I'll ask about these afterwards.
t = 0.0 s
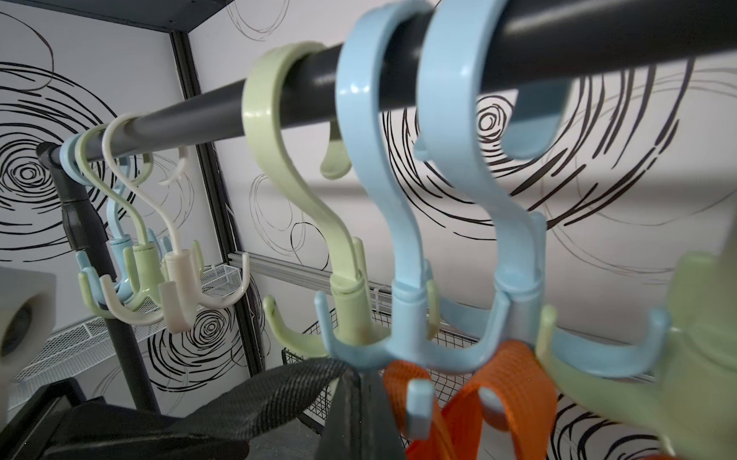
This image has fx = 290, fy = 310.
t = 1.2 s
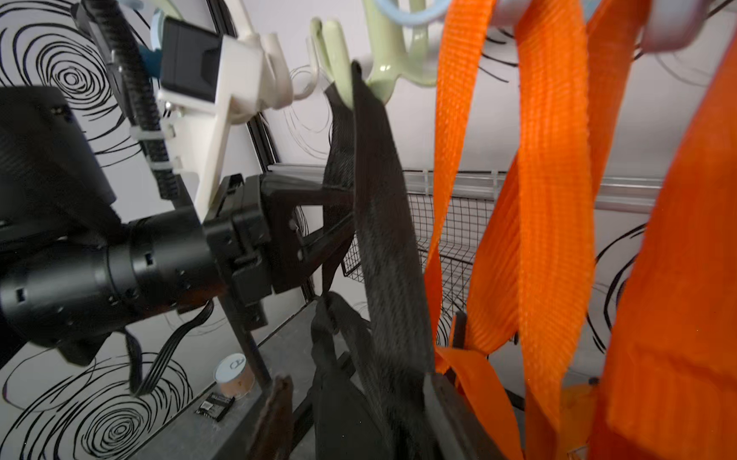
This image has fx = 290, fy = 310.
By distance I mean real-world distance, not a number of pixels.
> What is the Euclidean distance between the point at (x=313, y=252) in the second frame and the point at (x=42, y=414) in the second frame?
752 mm
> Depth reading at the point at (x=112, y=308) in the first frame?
193 mm
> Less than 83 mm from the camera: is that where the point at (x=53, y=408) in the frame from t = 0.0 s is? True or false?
false
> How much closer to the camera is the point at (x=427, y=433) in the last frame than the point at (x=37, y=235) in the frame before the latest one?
415 mm
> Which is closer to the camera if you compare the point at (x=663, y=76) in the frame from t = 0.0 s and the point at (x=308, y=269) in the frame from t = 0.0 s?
the point at (x=663, y=76) in the frame from t = 0.0 s
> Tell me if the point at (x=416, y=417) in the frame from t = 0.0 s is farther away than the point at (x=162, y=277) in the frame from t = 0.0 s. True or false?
false
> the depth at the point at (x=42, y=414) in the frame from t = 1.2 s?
535 mm
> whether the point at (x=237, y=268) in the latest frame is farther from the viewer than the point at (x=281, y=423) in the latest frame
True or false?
true
